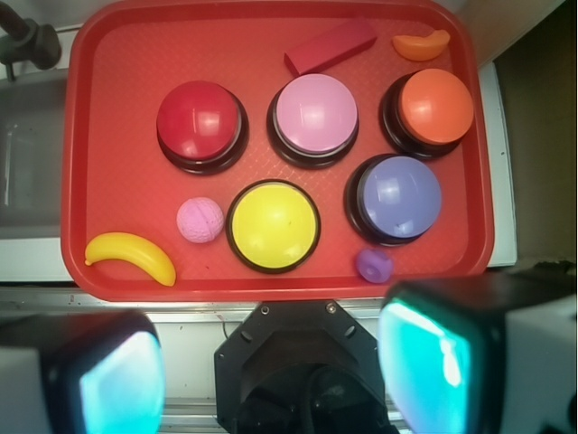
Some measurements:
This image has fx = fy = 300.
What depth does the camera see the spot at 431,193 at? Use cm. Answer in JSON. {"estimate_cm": 25.4}
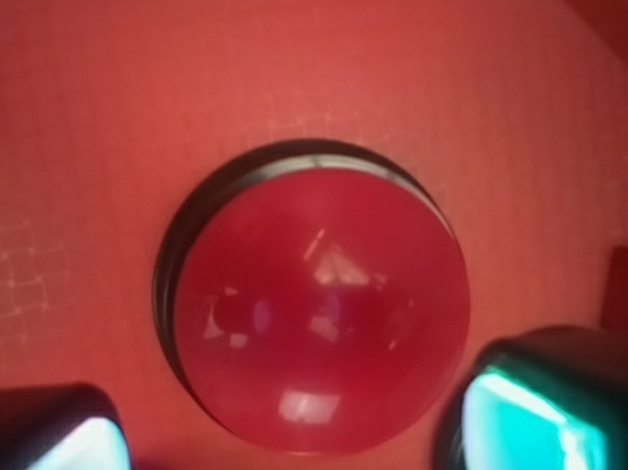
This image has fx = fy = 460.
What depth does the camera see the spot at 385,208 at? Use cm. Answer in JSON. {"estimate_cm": 10.5}
